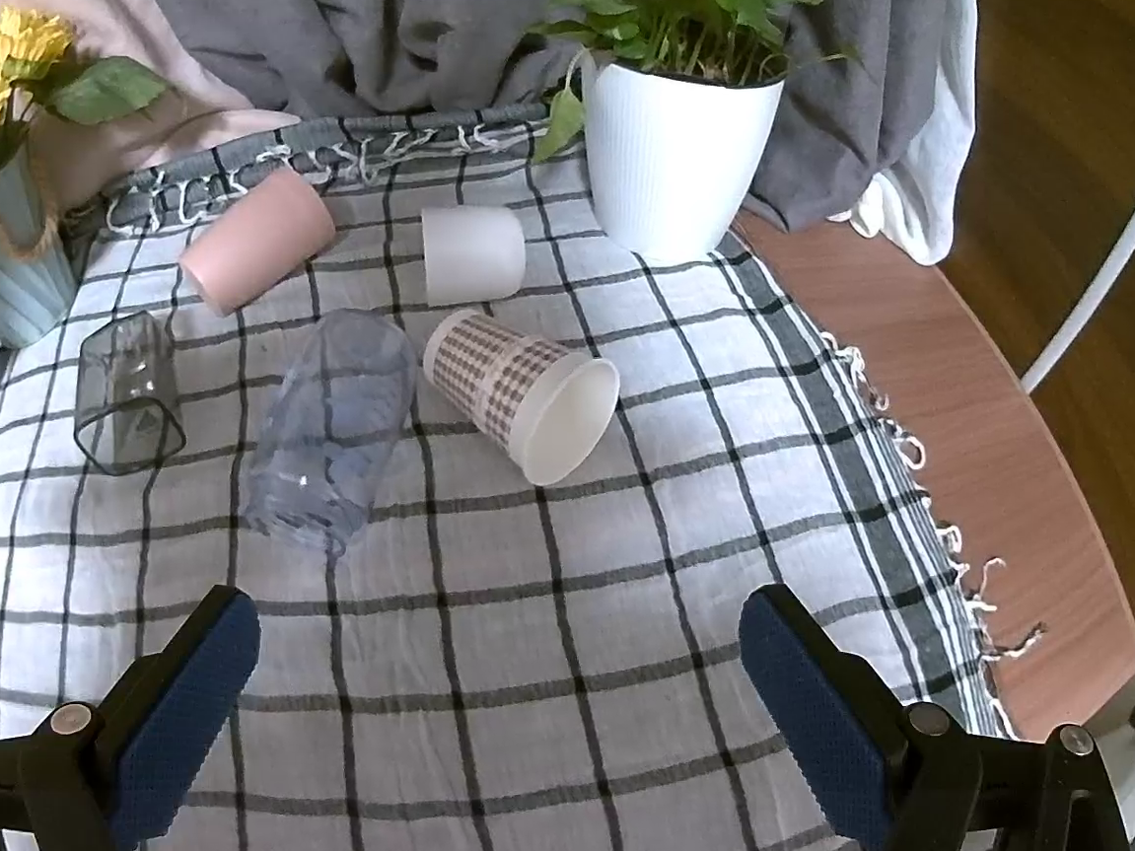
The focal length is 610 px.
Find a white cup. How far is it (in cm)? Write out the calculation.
Location: (474, 249)
Opposite edges: (424, 257), (525, 251)
Apparent size = √((525 - 424)² + (257 - 251)²) = 101 px
Actual size ≈ 6.5 cm
Distance = focal length × actual size / apparent size = 610 × 6.5 / 101 = 39.3 cm
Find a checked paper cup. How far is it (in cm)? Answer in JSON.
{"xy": [539, 396], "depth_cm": 28.8}
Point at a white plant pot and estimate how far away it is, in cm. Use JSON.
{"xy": [672, 148], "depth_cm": 34.8}
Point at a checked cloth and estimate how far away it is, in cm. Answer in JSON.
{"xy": [501, 757], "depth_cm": 24.9}
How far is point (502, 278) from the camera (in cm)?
38.7
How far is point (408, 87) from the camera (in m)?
0.488
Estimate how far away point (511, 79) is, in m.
0.487
